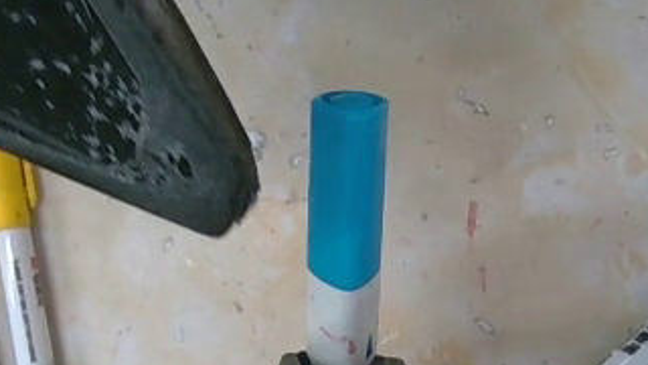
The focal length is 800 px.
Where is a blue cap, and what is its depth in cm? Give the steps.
Position in the image: (349, 118)
Opposite edges: (341, 288), (350, 92)
Apparent span = √((350 - 341)² + (288 - 92)²) = 196 px
True span ≈ 3.1 cm
Depth = focal length · true span / apparent span = 800 · 3.1 / 196 = 12.7 cm
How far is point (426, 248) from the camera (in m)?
0.23
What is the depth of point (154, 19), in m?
0.08
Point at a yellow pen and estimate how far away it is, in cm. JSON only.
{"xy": [7, 177], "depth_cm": 23.4}
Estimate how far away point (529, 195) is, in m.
0.22
